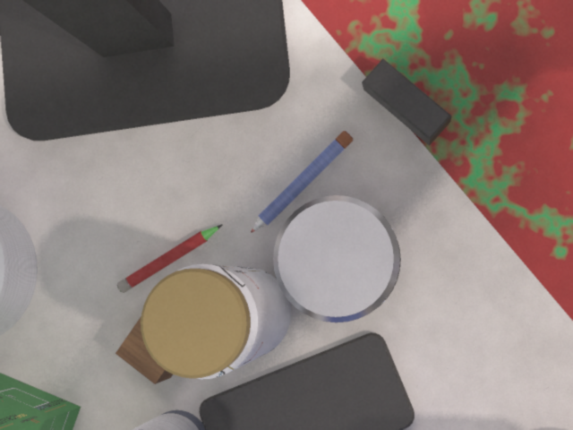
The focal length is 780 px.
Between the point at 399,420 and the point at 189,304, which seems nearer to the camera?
the point at 189,304

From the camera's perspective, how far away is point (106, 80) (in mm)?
583

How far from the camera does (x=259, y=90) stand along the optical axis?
0.56 meters

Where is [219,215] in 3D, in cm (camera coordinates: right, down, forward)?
(-4.9, 0.0, 57.1)

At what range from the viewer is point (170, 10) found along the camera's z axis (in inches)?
22.81

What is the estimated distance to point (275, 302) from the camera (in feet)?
1.63

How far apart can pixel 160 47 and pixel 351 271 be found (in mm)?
219

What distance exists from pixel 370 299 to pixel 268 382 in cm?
9.7

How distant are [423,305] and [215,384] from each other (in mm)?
159

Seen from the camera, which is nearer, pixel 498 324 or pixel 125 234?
pixel 498 324

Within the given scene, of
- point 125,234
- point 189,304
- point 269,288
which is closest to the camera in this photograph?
point 189,304

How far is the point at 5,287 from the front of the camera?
0.55 metres

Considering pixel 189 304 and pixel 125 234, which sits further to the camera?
pixel 125 234

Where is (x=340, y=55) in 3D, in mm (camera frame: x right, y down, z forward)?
(39, -115, 566)

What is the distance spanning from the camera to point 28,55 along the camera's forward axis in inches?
23.44

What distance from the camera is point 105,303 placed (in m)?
0.58

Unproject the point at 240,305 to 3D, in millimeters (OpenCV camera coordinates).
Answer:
(-25, 48, 419)

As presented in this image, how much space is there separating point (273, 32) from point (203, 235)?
154 mm

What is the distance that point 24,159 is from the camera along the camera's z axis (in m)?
0.60

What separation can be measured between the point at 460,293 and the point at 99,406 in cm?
27.3

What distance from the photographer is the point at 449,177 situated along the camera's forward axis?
54.6cm

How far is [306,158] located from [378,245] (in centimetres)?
9.0

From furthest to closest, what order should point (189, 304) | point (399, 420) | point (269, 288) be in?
point (399, 420) → point (269, 288) → point (189, 304)
